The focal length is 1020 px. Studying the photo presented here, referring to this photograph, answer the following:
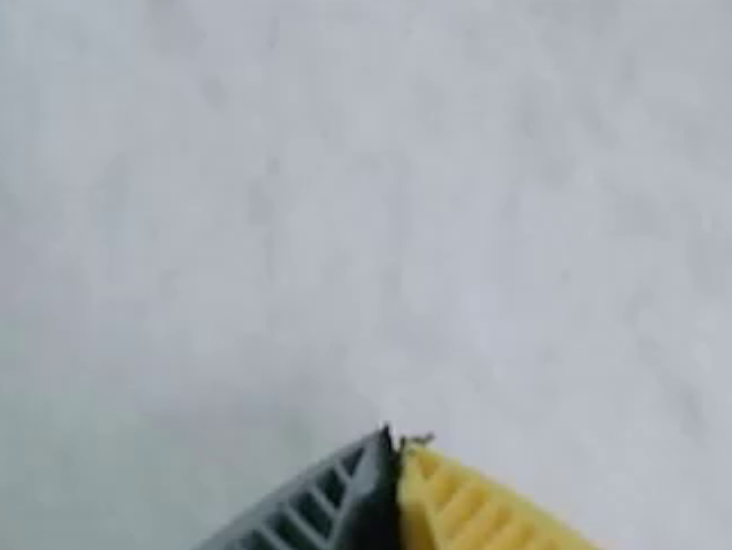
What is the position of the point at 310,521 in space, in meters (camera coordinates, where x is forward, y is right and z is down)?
(0.119, -0.006, 0.028)

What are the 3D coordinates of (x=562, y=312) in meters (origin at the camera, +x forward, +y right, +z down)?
(0.158, 0.031, 0.006)

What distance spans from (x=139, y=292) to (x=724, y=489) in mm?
98

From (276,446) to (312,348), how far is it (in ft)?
0.054

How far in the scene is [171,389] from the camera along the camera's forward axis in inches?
6.68

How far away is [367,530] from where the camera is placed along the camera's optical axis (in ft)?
0.387

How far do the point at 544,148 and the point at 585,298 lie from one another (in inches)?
1.00

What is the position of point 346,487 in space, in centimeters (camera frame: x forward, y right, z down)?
(12.1, -0.2, 2.5)

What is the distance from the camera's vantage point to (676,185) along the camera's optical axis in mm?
158

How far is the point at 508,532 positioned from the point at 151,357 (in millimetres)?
79

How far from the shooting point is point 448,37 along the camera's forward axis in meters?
0.170

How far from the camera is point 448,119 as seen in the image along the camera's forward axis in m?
0.168

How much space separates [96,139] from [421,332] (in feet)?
0.216

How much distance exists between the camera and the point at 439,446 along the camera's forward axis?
0.158m

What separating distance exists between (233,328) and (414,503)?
0.060m

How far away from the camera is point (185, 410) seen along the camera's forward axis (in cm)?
16.8

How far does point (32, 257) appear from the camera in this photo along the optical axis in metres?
0.179

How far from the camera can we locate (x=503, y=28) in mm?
169
